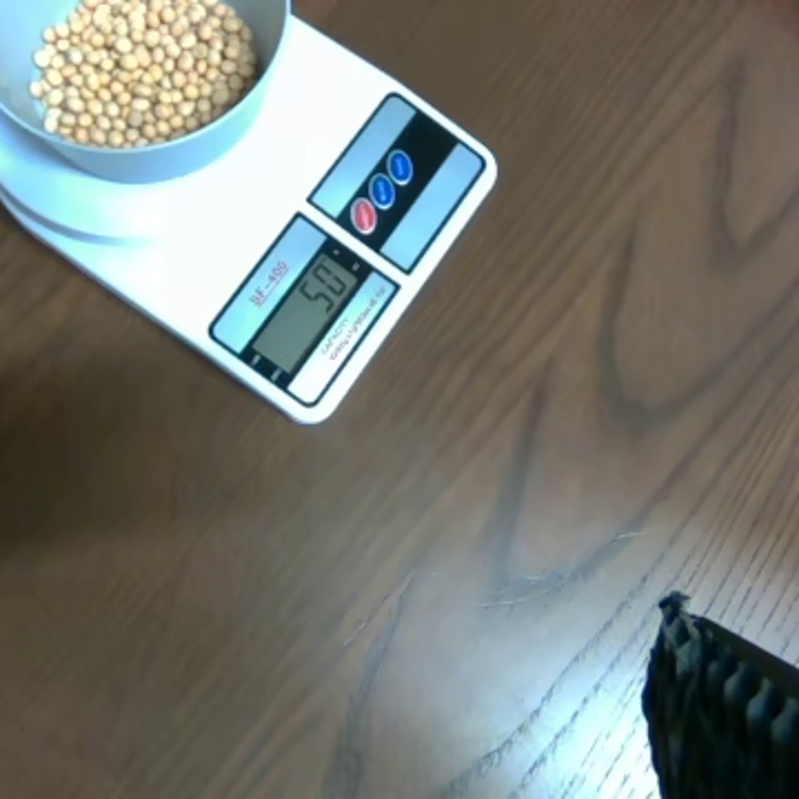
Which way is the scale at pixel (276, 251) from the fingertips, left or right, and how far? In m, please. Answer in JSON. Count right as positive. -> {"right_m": -0.016}
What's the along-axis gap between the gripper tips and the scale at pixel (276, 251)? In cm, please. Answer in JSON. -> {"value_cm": 23.3}
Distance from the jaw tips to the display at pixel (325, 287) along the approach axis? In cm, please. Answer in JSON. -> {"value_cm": 22.7}
